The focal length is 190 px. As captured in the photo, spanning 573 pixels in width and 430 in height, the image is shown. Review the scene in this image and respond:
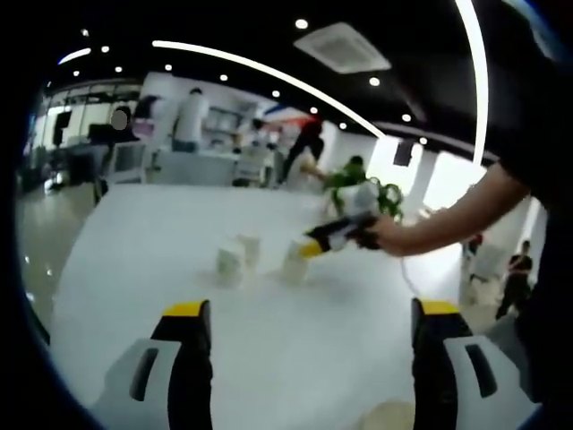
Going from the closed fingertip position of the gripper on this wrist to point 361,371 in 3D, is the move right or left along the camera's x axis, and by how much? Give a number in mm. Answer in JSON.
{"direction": "right", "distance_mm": 91}

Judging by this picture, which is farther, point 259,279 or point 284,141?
point 284,141

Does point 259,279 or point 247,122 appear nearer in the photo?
point 259,279

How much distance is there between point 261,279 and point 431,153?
5847 millimetres

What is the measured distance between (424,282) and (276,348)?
57.0 centimetres

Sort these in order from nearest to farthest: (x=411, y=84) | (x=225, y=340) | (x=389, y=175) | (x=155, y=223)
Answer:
(x=225, y=340), (x=155, y=223), (x=411, y=84), (x=389, y=175)

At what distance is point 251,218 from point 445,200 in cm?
534.4

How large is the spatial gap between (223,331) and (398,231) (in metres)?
0.36

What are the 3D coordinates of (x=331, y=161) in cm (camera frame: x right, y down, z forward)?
(91.8, -209.7, 659.3)

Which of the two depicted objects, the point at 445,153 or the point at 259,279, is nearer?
the point at 259,279

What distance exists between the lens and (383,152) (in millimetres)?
5447

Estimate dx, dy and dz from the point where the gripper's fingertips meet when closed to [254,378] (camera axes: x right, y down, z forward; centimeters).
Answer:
(-6.6, 16.0, 5.7)

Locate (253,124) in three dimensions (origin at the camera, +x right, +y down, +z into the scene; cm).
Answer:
(-134.1, -246.1, 431.8)

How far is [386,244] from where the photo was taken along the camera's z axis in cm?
35.0

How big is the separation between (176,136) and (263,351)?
2406 mm

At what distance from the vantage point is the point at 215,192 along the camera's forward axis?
34.83 inches

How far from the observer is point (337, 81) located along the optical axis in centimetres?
330.4

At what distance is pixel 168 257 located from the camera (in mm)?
343

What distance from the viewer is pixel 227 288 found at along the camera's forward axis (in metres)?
0.34

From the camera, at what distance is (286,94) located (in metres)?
4.76

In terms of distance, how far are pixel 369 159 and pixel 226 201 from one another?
5.80 m

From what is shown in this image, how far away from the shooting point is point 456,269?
771mm

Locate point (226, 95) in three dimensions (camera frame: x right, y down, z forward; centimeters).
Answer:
(-208.4, -324.2, 385.7)

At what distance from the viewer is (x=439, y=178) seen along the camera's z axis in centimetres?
429.0

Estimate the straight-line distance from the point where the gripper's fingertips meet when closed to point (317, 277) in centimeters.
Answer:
35.2

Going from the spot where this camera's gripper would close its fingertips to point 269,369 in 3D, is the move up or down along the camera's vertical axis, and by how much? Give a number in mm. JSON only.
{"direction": "down", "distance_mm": 158}

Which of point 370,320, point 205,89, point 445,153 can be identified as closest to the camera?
point 370,320
